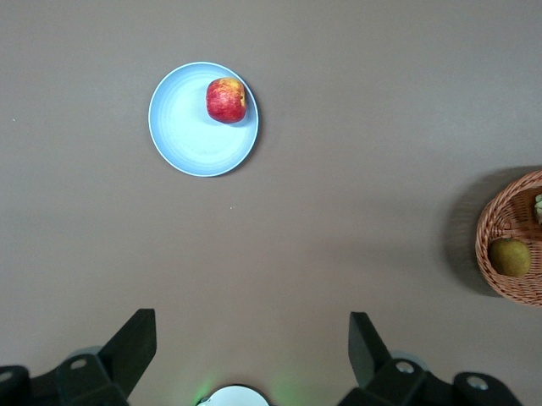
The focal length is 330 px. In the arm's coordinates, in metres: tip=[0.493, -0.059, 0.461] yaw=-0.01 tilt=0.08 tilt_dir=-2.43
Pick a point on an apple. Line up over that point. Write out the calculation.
Apple: pixel (224, 99)
Spot straight below the gripper: (283, 203)
Offset right in the image ≈ -0.090 m
Offset up in the image ≈ 0.183 m
Image right, in the arm's axes = (cos(yaw), sin(yaw)) = (cos(-0.01), sin(-0.01)) = (1.000, -0.010)
Image up, in the arm's axes = (-sin(yaw), cos(yaw)) = (0.010, 1.000)
Move = offset right × image right + offset up × image up = -0.090 × (1.000, -0.010) + 0.183 × (0.010, 1.000) = (-0.088, 0.184) m
New position = tip + move = (0.493, -0.059) + (-0.088, 0.184) = (0.405, 0.125) m
Distance to move = √((-0.088)² + 0.184²) = 0.204 m
Lined up already (within 0.02 m)? 0.204 ≥ 0.02, so no
